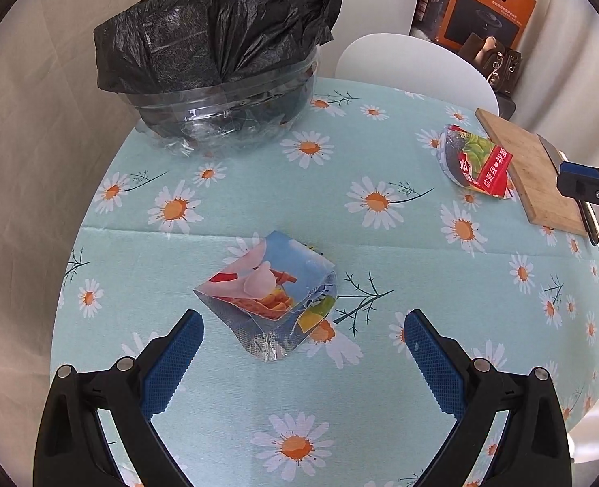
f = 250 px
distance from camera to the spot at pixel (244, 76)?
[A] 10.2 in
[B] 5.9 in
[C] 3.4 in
[B]
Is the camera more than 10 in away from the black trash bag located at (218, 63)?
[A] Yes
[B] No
[B]
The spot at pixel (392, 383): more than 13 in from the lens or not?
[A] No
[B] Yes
[A]
